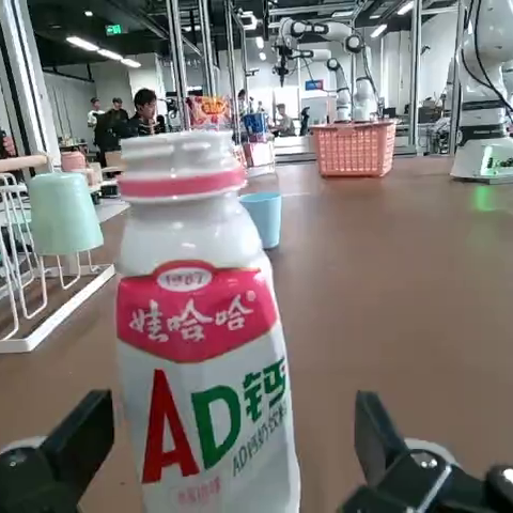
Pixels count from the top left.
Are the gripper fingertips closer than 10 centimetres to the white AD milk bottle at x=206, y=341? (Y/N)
Y

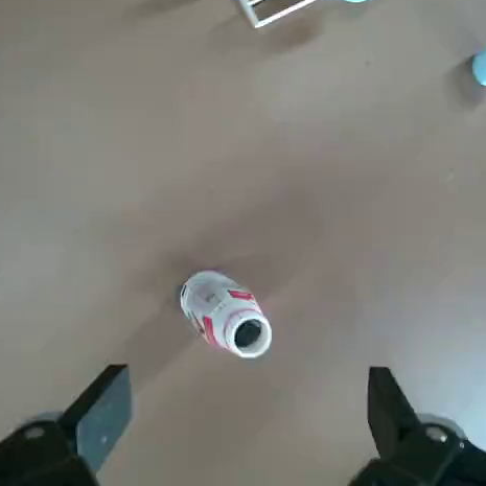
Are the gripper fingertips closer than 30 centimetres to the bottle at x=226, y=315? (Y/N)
Y

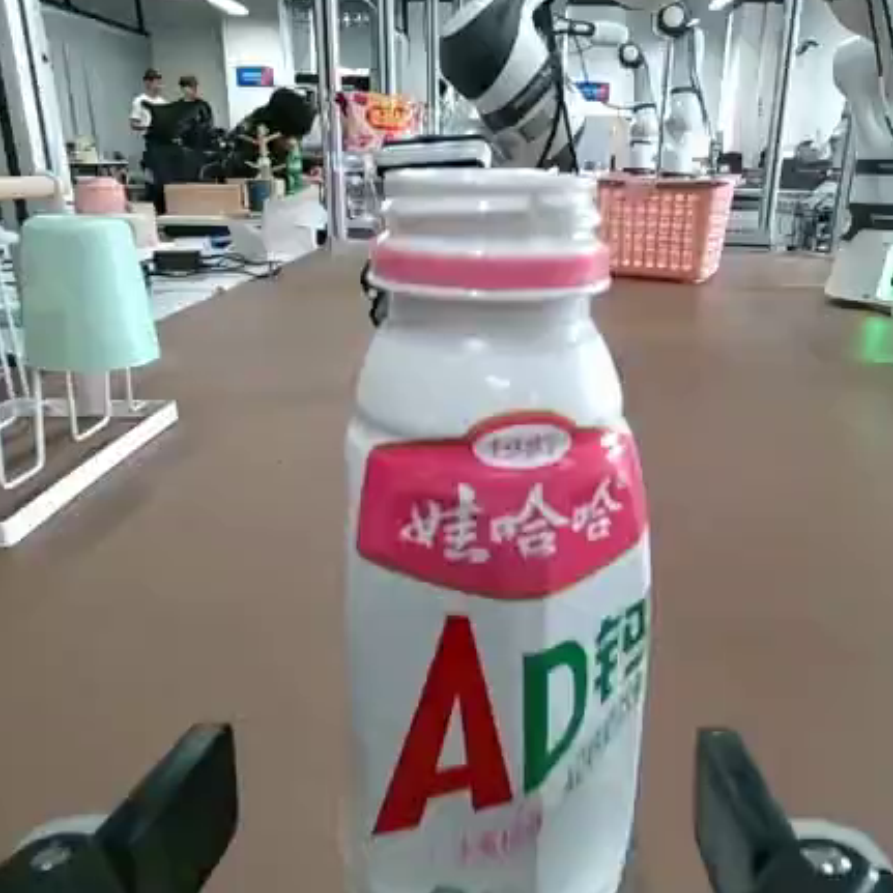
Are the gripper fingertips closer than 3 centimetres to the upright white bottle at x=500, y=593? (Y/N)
N

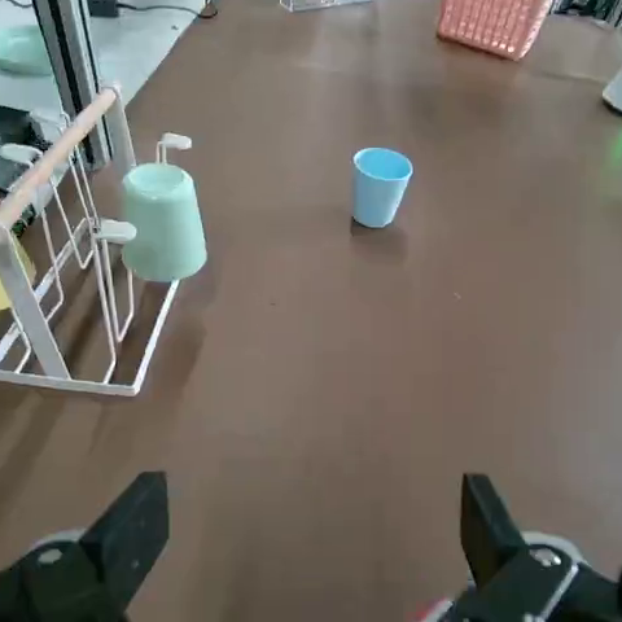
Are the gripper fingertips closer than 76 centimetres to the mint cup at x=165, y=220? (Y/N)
Y

